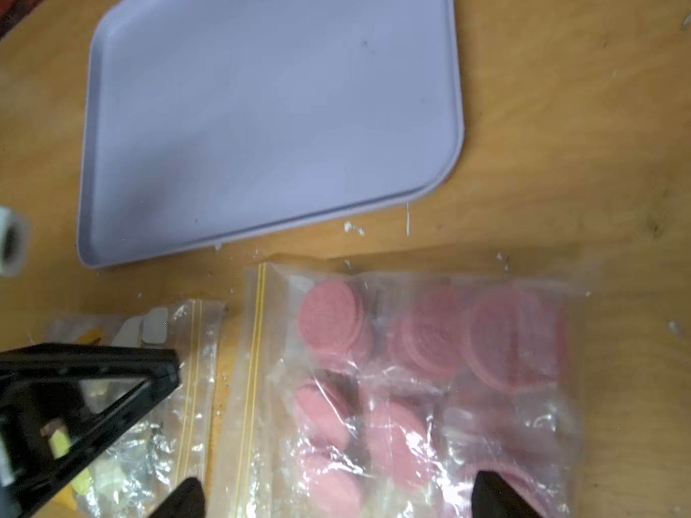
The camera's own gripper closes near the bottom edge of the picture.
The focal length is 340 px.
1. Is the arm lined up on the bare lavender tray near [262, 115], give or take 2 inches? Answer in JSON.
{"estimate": false}
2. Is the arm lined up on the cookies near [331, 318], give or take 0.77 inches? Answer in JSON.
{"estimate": true}
